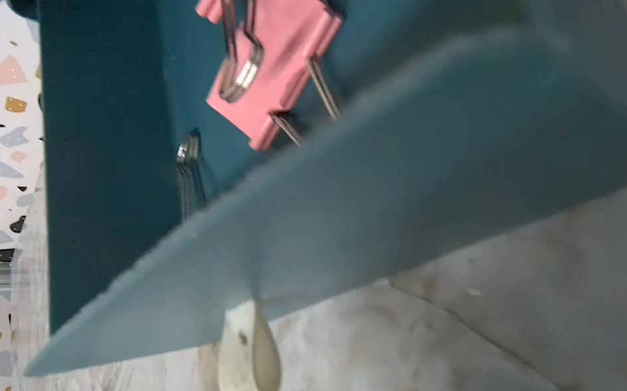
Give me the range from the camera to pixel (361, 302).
~12.6 centimeters
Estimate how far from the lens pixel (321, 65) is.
~14.0 centimeters
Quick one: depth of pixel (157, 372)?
~23.6 centimeters
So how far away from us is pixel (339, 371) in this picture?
~13.1 centimeters
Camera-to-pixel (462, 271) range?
~10.2 centimeters
